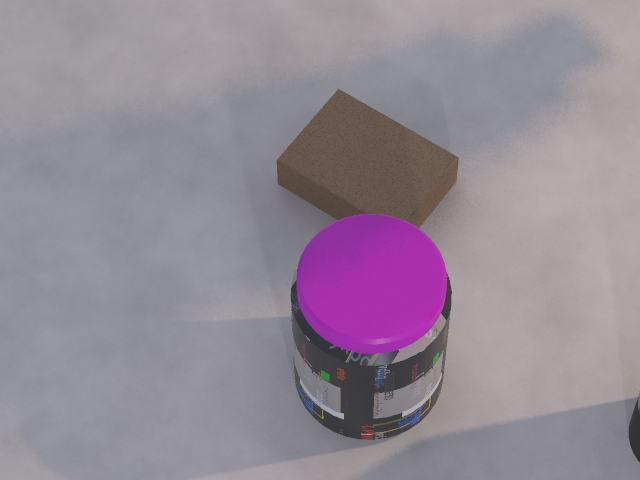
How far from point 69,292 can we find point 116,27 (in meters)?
0.208

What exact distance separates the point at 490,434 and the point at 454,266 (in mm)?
116

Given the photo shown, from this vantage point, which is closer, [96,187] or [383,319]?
[383,319]

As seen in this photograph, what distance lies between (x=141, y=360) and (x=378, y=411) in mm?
159

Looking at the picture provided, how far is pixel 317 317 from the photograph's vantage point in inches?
37.78

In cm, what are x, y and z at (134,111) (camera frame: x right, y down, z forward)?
(-12.2, -8.5, 117.9)

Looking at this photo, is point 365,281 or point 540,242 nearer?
point 365,281

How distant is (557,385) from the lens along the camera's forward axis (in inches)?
42.22

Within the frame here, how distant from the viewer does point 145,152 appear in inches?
45.75

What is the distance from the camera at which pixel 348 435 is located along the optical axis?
3.436 feet

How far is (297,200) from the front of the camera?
1.142 meters

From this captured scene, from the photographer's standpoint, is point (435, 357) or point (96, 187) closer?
point (435, 357)

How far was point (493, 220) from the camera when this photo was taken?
1.133 metres

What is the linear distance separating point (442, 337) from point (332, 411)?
8.5 centimetres

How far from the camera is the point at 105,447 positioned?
1054mm

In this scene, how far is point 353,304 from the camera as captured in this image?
963 mm

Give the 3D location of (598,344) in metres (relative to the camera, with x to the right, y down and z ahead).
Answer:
(0.169, 0.064, 1.086)

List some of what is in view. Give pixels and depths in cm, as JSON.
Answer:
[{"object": "box", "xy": [365, 164], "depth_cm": 112.0}]
